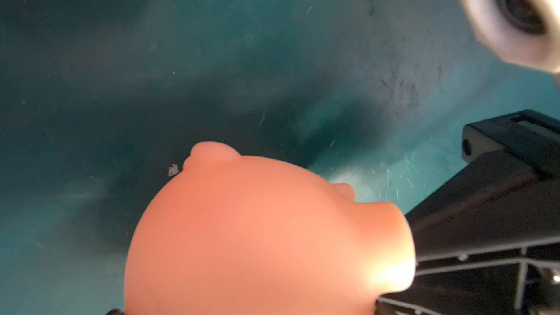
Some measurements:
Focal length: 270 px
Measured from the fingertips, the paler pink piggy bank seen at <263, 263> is 2.3 cm away.
